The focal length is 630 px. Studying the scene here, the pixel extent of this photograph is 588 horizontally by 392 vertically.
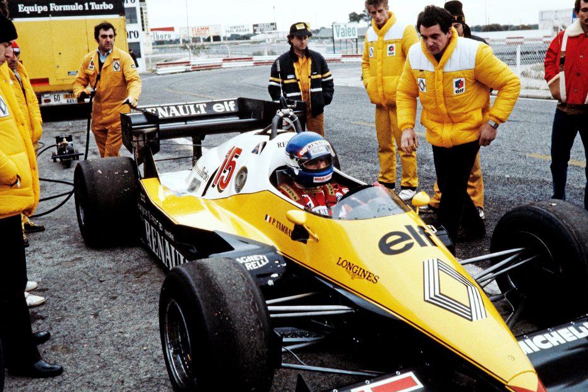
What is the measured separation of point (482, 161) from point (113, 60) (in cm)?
477

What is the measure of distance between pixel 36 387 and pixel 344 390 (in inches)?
72.2

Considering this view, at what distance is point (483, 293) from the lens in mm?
3106

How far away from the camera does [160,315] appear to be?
3238 mm

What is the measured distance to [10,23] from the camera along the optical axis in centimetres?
332

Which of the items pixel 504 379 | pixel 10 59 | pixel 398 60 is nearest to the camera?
pixel 504 379

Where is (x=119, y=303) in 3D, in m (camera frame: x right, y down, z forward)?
(-1.24, 0.76, 4.47)

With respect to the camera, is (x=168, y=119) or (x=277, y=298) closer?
(x=277, y=298)

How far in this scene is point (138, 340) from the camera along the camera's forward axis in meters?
3.89

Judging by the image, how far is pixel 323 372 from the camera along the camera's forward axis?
293 centimetres

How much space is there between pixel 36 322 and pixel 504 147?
686cm

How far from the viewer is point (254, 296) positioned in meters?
2.86

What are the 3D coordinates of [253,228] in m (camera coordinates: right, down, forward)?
(-0.27, 0.21, 4.16)

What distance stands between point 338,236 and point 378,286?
1.29 feet

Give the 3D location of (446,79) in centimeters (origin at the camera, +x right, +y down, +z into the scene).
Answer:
(114, -87, 470)

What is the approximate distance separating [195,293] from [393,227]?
111 centimetres

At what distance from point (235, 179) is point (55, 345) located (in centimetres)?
162

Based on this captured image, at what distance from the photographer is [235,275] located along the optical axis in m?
2.95

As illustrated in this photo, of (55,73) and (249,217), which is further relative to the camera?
(55,73)

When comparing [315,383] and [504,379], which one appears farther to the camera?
[315,383]

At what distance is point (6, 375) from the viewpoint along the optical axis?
3562mm

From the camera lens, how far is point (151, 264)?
5.21m

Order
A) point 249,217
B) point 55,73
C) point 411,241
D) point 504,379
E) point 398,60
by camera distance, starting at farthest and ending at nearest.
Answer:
point 55,73
point 398,60
point 249,217
point 411,241
point 504,379
